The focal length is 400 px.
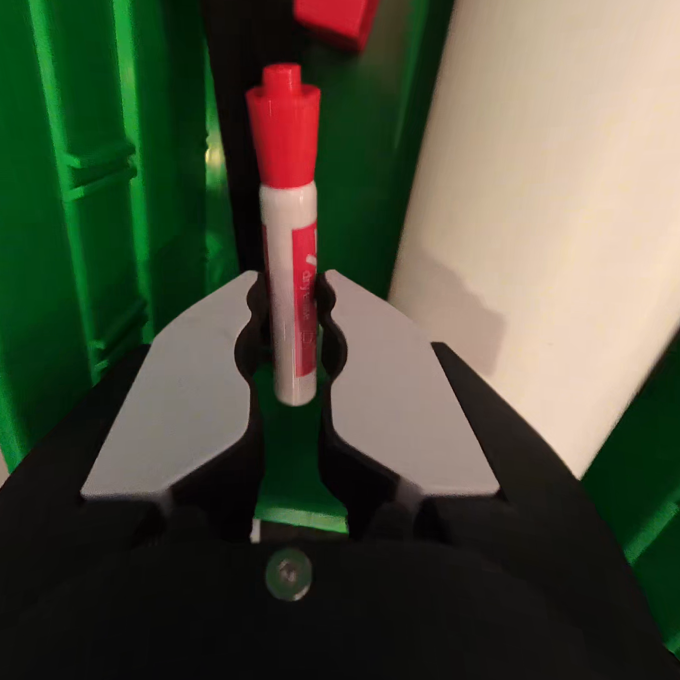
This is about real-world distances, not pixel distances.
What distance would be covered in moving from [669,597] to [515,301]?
14.6 centimetres

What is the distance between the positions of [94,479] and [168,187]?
9.0cm

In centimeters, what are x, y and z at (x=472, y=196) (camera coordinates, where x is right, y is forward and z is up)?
(2.9, 9.2, 3.4)

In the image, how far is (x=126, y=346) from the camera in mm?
113

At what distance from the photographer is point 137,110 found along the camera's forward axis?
89 mm

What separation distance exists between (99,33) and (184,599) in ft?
0.348

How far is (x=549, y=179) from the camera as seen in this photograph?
0.272 ft

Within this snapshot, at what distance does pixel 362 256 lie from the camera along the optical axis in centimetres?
16.1

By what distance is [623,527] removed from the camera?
7.33 inches

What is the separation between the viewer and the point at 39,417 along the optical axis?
8.5cm

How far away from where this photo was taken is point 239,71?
0.098 metres

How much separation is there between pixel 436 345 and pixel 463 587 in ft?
0.175

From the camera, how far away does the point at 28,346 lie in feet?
0.249

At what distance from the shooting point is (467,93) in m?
0.088

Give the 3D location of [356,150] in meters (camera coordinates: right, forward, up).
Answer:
(0.005, 0.140, 0.071)

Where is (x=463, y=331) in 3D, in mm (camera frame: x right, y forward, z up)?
(30, 105, 4)
